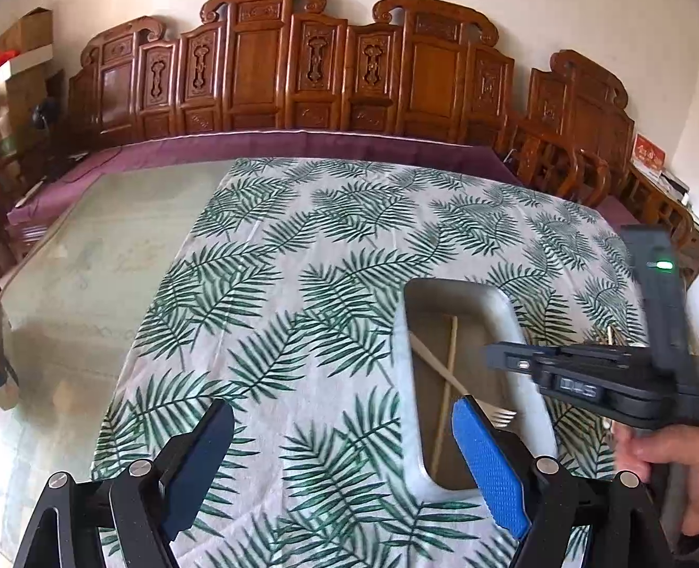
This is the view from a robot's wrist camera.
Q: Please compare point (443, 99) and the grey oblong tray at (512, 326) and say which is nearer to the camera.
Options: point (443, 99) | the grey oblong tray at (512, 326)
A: the grey oblong tray at (512, 326)
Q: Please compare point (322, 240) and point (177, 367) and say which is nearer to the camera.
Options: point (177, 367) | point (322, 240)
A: point (177, 367)
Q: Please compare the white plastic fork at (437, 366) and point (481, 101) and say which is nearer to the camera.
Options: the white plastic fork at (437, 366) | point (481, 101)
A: the white plastic fork at (437, 366)
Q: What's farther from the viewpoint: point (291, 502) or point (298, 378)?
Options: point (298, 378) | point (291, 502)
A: point (298, 378)
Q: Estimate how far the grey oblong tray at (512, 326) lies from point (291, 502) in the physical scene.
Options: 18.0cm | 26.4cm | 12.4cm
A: 26.4cm
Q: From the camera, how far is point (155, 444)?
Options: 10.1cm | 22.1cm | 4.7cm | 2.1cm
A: 22.1cm
